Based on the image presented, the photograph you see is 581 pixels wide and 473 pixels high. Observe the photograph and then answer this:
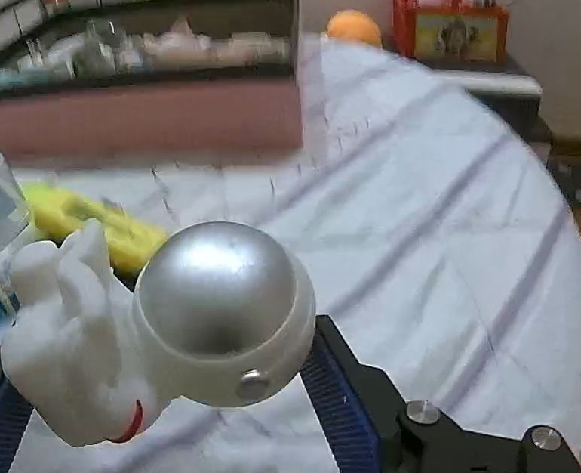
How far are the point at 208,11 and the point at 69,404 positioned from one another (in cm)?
43.9

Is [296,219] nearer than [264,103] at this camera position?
Yes

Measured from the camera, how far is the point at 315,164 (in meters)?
0.27

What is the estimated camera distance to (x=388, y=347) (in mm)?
170

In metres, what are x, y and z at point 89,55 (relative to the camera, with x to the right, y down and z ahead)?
(-0.160, -0.150, 0.335)

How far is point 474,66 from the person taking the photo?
3.774ft

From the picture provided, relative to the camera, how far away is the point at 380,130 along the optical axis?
11.45 inches

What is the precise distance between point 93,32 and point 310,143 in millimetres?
247

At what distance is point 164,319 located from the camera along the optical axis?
0.09 m

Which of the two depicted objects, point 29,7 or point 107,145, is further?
point 29,7

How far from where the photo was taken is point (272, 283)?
0.10m

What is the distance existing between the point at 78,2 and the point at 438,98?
141.6 cm

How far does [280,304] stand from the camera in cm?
9.5

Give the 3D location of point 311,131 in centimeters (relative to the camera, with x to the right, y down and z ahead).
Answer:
(1.5, -6.6, 29.5)

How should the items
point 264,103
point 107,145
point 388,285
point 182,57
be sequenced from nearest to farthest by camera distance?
point 388,285
point 264,103
point 107,145
point 182,57

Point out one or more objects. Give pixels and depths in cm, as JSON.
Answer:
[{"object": "striped round bed", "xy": [445, 262], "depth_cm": 20.3}, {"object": "yellow highlighter", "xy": [131, 242], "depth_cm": 18.7}]

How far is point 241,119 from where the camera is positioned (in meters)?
0.27

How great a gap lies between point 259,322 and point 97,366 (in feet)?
0.11
